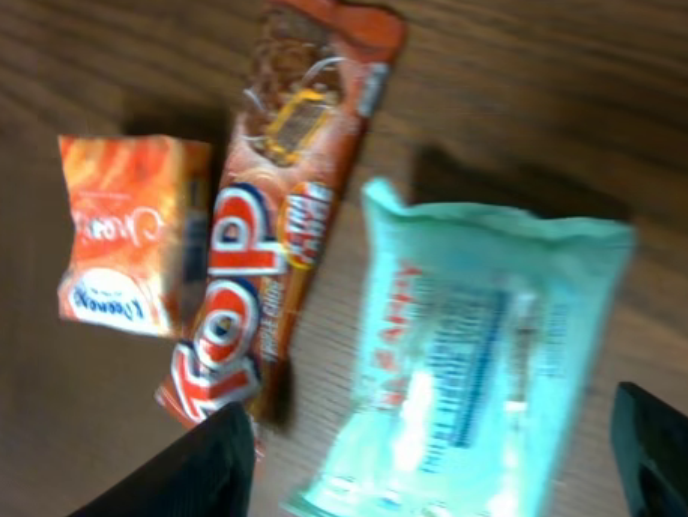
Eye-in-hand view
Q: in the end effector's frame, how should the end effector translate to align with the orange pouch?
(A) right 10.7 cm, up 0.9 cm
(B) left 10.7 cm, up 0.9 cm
(B)
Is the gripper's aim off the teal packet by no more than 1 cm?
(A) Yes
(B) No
(B)
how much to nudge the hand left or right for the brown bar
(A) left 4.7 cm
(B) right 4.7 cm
(A)
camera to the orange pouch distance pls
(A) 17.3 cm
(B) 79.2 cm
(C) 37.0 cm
(A)
